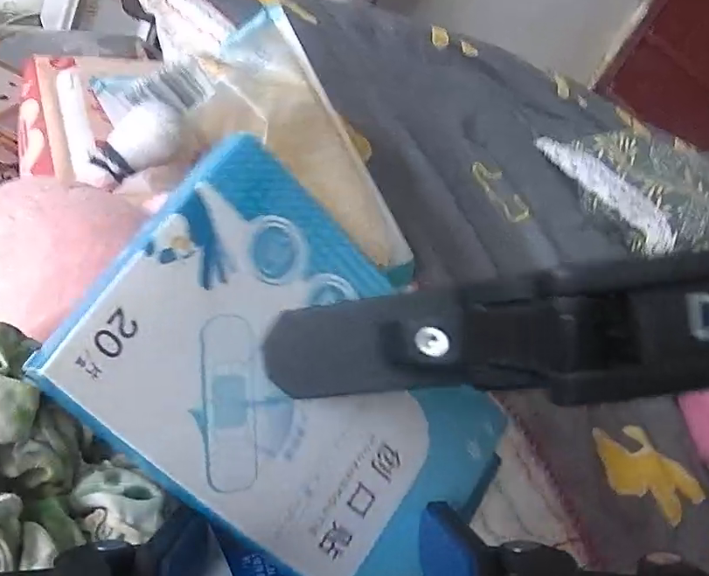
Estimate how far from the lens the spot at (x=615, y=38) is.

around 244.2 cm

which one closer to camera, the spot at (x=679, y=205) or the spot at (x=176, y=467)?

the spot at (x=176, y=467)

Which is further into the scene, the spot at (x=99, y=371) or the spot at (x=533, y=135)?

the spot at (x=533, y=135)

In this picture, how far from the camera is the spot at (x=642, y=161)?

around 54.9 cm

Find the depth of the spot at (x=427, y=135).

around 48.5 cm

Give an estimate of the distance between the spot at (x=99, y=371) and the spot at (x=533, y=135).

around 55.0 cm

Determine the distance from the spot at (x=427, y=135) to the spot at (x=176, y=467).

around 40.3 cm

